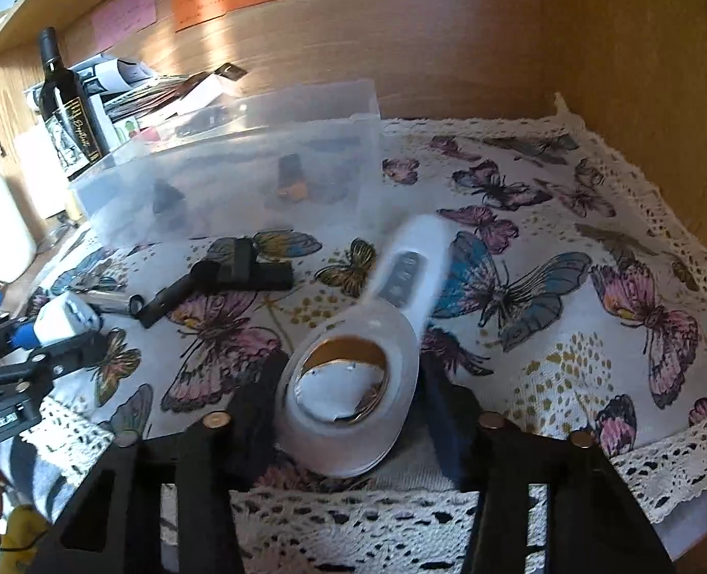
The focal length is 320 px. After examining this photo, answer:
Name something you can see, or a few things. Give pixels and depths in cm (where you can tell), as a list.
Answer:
- wooden wall (513, 19)
- white digital measuring spoon (360, 368): 9.8 cm

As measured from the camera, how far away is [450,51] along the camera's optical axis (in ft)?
1.030

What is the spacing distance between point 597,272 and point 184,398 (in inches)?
8.26

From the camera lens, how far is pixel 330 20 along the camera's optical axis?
301mm

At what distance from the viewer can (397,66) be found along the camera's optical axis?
1.118 ft

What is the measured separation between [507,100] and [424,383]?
0.427 m

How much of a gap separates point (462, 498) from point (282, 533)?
0.201 feet

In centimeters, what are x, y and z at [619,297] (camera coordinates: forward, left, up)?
(12.1, -13.8, -0.6)

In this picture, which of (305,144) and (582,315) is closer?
(582,315)

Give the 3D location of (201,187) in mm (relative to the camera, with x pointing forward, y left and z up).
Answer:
(183, 99, 65)

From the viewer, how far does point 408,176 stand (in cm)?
24.9

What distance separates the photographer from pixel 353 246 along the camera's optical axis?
0.189 metres

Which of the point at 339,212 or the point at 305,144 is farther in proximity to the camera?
the point at 339,212

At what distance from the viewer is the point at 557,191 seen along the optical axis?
21.8cm

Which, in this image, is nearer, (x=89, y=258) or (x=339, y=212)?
(x=339, y=212)

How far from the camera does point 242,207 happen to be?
0.642 ft

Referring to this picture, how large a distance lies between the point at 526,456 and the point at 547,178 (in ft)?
0.846

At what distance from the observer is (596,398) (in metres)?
0.094
